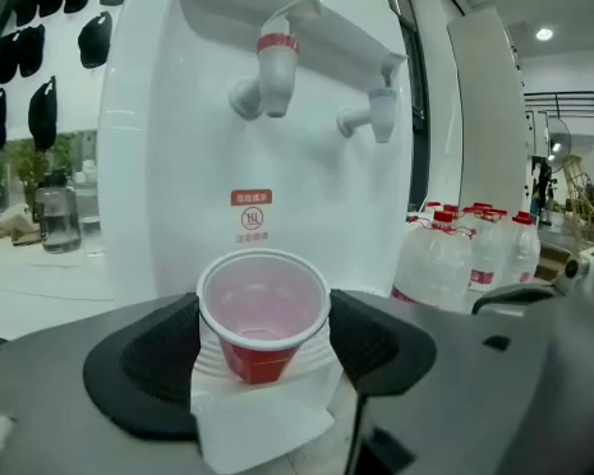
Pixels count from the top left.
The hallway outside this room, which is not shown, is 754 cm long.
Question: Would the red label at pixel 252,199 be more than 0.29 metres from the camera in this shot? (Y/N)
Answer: N.

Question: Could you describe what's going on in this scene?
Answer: A dark two-fingered gripper is around a small red and white cup in front of a white water dispenser with two taps. Clear plastic bottles with red caps stand to the right, and dark caps or similar items hang at the upper left.

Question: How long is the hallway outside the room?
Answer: The hallway is 754 cm long.

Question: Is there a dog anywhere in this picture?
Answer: No, there is no dog in view.

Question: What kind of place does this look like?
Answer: An indoor room with a water dispenser

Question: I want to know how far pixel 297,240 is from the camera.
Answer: About 0.182 metres from the camera.

